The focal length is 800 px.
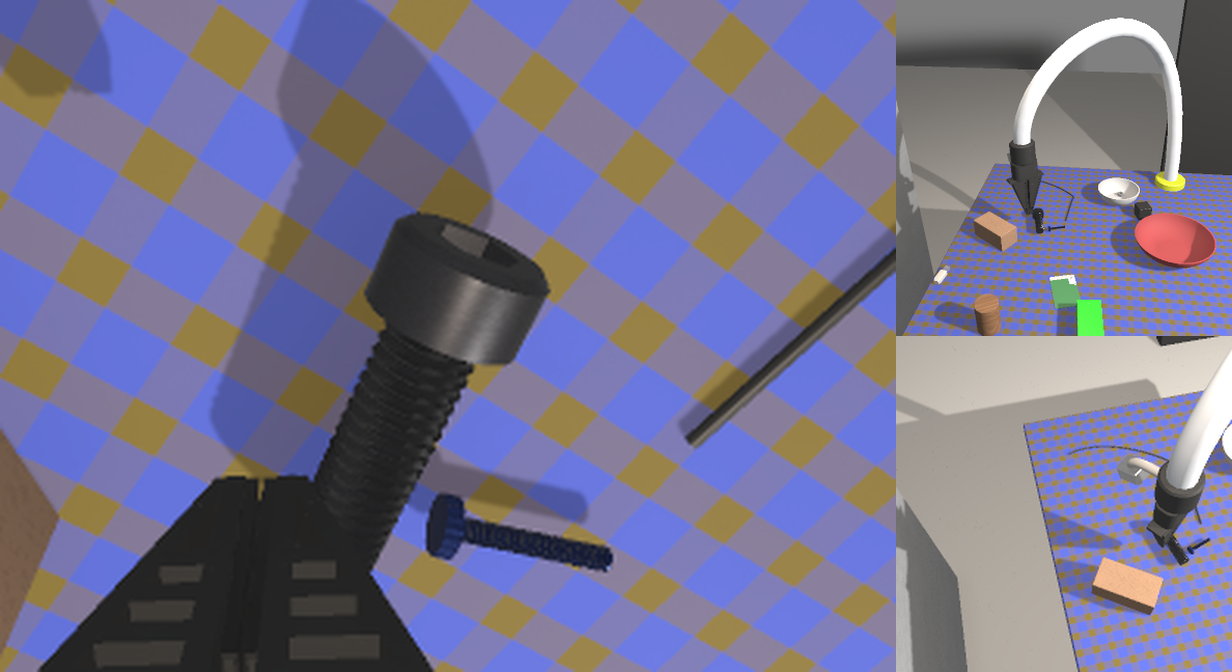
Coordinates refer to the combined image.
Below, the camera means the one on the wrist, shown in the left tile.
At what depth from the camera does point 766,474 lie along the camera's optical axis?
20.3 cm

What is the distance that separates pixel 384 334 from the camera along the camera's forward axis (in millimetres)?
153

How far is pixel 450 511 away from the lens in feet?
0.588

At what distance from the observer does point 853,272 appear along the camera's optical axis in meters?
0.183

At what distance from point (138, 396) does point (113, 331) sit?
0.016 m

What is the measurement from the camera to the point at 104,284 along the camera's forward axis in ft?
0.504

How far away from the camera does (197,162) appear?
5.80 inches

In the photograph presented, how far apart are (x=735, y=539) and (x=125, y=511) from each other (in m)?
0.147

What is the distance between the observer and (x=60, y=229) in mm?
147

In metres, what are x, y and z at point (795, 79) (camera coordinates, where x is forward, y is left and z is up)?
(0.162, -0.065, 0.049)

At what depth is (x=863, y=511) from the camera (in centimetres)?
21.3

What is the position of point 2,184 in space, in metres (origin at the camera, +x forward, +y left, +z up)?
(0.142, 0.085, 0.029)
